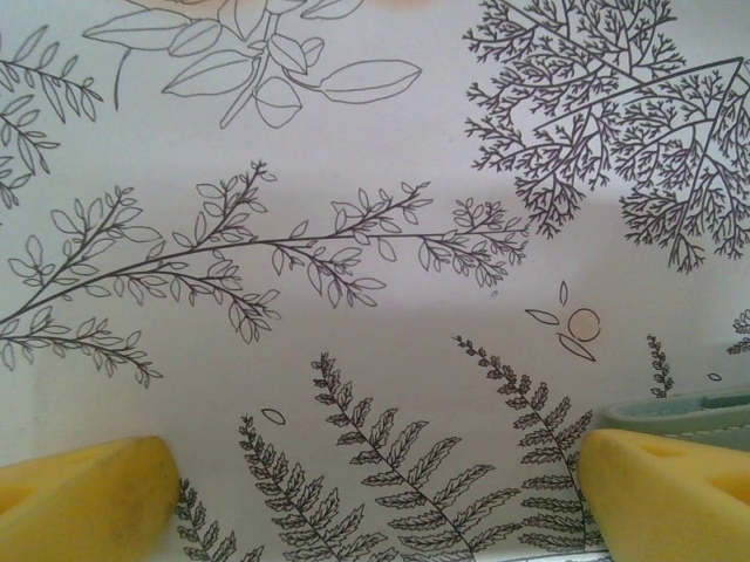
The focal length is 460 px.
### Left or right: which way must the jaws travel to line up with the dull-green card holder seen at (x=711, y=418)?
Right

